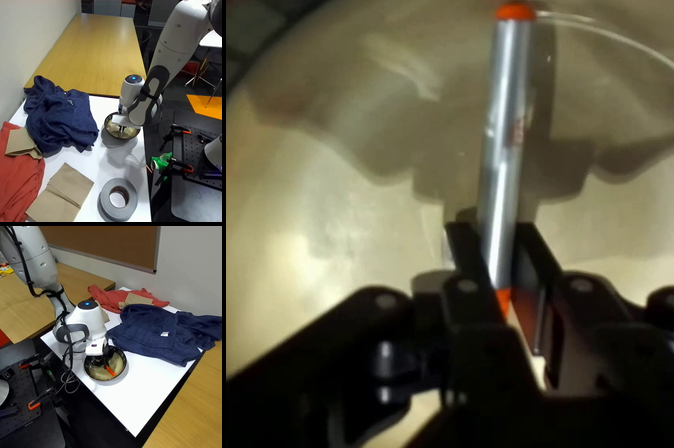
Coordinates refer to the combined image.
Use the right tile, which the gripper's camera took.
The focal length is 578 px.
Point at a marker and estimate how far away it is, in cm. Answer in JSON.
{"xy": [504, 118], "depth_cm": 15.0}
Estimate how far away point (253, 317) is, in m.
0.160
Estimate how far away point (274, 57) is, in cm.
13.7
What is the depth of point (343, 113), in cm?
15.6
